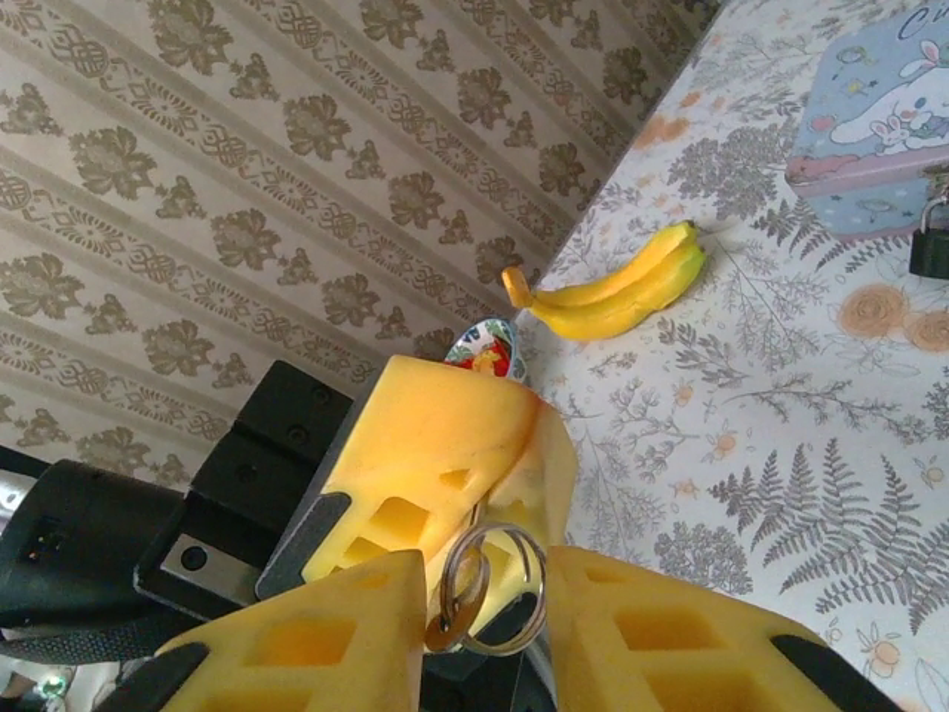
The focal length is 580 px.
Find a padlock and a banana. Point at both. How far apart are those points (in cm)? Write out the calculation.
Padlock: at (921, 263), depth ≈ 36.0 cm
Banana: at (614, 315), depth ≈ 53.1 cm
Difference across the image ≈ 15.5 cm
Depth difference = 53.1 − 36.0 = 17.1 cm
Total distance = √(difference across the image² + depth difference²) = √(15.5² + 17.1²) = 23.1 cm
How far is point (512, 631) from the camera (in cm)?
12.2
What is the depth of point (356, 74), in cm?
60.8
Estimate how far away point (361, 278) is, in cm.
68.7
